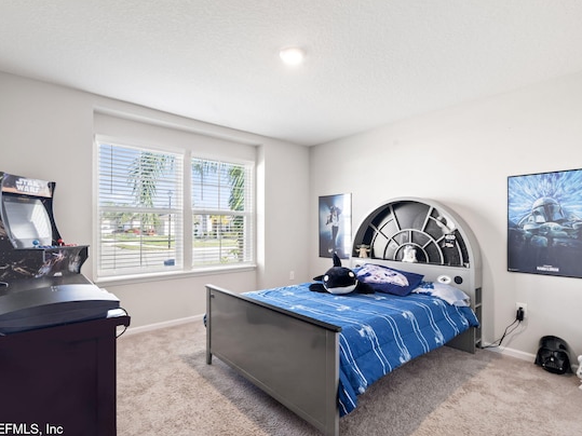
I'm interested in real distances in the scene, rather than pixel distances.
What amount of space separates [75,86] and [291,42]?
217 cm

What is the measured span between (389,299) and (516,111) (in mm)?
2148

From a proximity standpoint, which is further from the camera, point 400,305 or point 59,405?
point 400,305

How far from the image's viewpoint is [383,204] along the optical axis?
3.82 m

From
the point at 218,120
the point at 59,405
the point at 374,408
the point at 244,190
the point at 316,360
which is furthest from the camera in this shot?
the point at 244,190

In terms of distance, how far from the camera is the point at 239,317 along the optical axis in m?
2.48

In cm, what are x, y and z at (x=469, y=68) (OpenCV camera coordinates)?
(146, -123, 265)

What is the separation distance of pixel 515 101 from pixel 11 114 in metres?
4.57

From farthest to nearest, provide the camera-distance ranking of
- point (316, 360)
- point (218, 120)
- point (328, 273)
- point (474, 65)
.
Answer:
point (218, 120) → point (328, 273) → point (474, 65) → point (316, 360)

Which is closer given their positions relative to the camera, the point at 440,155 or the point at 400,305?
the point at 400,305

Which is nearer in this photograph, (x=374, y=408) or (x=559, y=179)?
(x=374, y=408)

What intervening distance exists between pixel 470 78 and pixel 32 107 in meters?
3.89

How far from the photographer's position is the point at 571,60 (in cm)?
253

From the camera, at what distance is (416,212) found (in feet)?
12.2

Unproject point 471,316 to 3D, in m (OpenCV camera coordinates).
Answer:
(1.68, 0.92, 2.99)

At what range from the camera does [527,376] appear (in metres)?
2.63

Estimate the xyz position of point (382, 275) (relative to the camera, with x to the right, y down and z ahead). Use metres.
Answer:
(0.94, 0.59, 3.28)

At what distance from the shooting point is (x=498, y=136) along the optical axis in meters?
3.17

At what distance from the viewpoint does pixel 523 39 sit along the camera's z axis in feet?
7.34

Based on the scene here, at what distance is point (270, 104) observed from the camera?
3.44 metres

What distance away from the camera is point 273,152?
187 inches

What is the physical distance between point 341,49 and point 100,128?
2667mm

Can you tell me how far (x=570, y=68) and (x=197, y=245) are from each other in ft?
13.7
